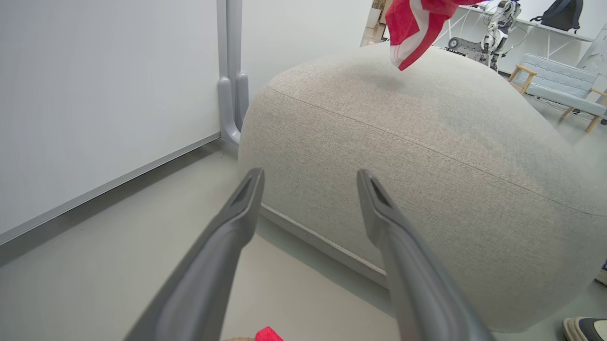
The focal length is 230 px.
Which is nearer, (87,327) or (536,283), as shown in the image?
(536,283)

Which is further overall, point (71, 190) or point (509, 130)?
point (71, 190)

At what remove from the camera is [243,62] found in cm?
65.8

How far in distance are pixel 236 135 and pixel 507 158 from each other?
613 millimetres

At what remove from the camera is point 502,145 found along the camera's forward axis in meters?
0.29

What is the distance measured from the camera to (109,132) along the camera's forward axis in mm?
429

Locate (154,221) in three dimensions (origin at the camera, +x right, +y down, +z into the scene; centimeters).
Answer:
(-32.9, 12.8, 50.0)

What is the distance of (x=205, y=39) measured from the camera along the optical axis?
52.2 centimetres

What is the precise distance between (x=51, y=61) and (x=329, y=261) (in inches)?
23.19

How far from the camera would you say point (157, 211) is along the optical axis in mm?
521

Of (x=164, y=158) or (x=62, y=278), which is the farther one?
(x=164, y=158)

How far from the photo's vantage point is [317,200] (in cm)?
36.8

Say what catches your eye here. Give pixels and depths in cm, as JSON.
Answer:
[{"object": "white wall panel", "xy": [94, 94], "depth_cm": 38.2}, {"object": "jersey", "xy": [412, 28], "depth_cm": 34.2}, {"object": "grey seat", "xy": [426, 141], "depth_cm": 29.5}]

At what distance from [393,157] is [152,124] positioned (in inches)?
19.50

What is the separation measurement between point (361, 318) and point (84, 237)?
0.56m

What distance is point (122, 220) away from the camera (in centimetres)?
48.8

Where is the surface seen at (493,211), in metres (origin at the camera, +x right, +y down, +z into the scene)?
(0.223, 0.057, 0.266)

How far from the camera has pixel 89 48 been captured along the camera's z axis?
349mm
